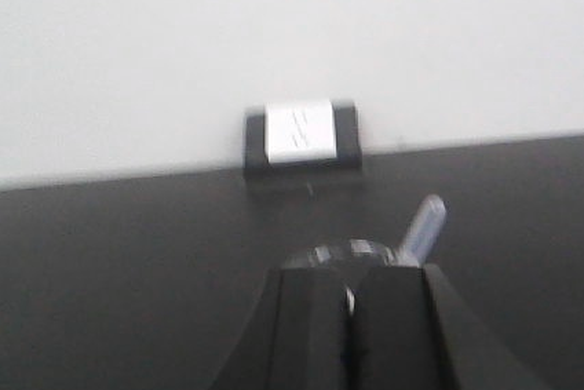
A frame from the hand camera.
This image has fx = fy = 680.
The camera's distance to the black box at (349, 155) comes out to 83.4 cm.
